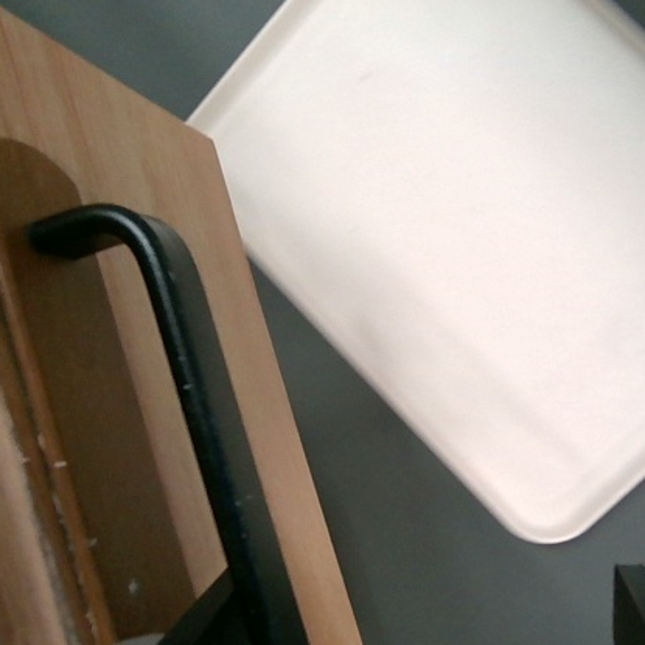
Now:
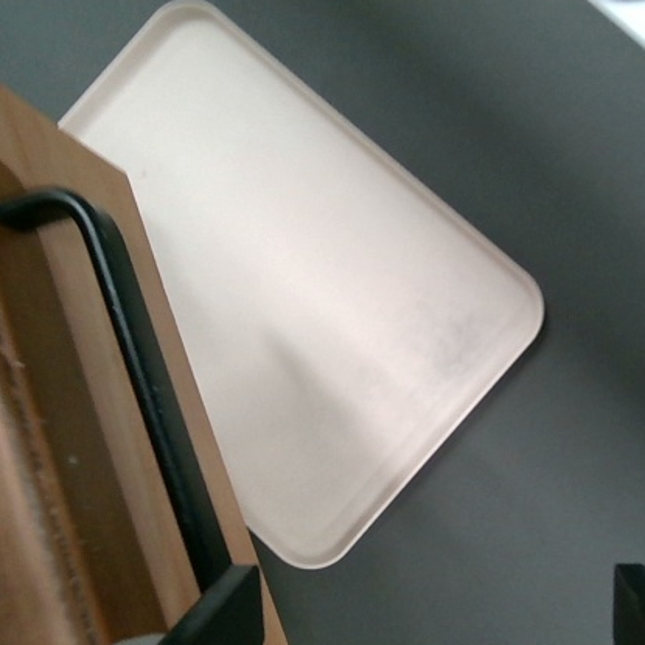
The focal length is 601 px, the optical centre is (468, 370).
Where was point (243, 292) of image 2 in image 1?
[476, 223]
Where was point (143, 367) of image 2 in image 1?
moved
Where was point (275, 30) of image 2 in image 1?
out of view
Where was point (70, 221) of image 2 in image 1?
moved
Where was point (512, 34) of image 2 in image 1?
out of view
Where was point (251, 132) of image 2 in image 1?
[493, 26]
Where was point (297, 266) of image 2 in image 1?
[542, 193]
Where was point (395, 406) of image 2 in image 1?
out of view
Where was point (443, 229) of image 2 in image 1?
out of view
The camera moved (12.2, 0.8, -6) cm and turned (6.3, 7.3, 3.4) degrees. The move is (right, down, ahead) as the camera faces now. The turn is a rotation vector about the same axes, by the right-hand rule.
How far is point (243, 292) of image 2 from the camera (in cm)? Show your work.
Same point in image 1: (476, 223)
Lens distortion: small
Without the rotation = (476, 223) rotated by (-6.3, -7.3, -3.4) degrees = (393, 293)
Parallax in x = 393 - 243 = 150 px
Pixels from centre = 393 - 468 = -75 px
Depth = (focal length * move right - pixels from centre * move ahead) / parallax = (601 * 12.2 - (-75) * (-6)) / 150 = (7332.2 - 450) / 150 = 6882.2 / 150 = 45.9 cm
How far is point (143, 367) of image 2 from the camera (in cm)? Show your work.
Same point in image 1: it moved, so can't triangulate
Depth by eye ≈ 18.5 cm
